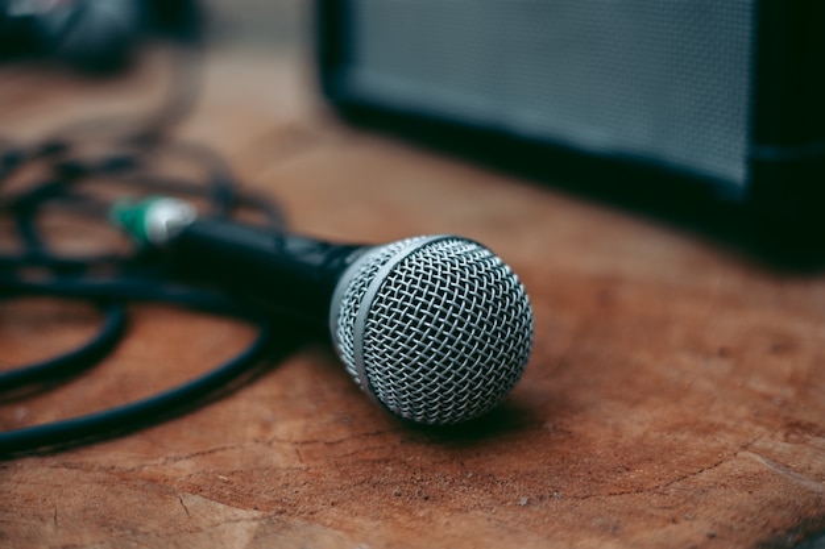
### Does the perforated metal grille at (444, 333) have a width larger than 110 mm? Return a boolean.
False

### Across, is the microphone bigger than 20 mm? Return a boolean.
True

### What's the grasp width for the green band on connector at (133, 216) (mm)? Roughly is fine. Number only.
17

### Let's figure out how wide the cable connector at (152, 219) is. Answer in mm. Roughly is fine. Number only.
19

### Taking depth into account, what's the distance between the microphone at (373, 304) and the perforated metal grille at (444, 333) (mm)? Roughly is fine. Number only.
24

